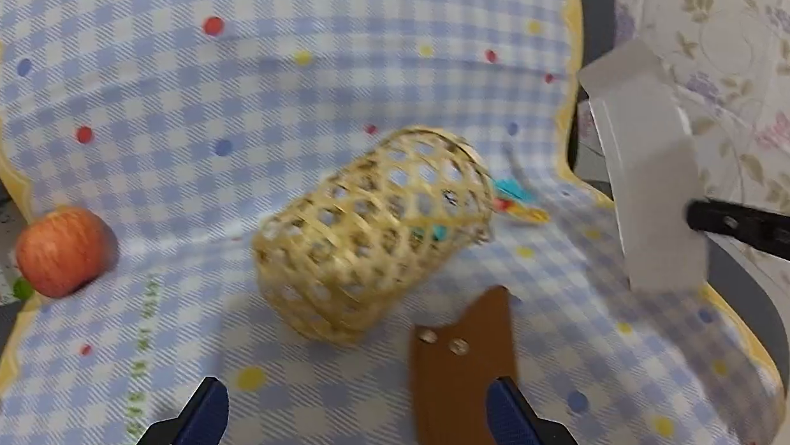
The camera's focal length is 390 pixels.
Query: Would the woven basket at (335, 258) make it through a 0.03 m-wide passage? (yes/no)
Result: No.
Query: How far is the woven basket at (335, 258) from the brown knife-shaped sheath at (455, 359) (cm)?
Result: 7.6 cm.
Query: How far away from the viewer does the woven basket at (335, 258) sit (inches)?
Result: 6.2 in.
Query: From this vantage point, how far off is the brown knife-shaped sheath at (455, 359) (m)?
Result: 0.181 m.
